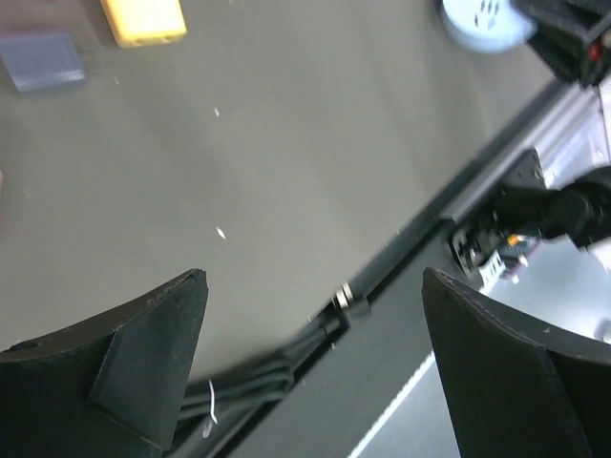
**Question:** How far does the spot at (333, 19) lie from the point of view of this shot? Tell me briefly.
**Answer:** The spot at (333, 19) is at a depth of 12.4 inches.

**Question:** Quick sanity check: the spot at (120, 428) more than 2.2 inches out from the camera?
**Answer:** Yes

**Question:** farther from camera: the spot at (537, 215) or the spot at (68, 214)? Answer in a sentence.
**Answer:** For the spot at (537, 215) versus the spot at (68, 214), the deeper object is the spot at (537, 215).

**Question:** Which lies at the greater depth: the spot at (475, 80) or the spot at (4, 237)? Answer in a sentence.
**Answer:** Measured from the camera, the farther of the spot at (475, 80) and the spot at (4, 237) is the spot at (475, 80).

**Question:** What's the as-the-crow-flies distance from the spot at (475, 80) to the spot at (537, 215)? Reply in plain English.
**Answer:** Straight-line distance, the spot at (475, 80) to the spot at (537, 215): 6.7 inches.

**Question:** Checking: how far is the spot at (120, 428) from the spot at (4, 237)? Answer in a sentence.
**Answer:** The 3D distance between the spot at (120, 428) and the spot at (4, 237) comes to 7.6 inches.

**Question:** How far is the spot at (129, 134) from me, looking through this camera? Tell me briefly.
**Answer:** The spot at (129, 134) is at a depth of 9.7 inches.

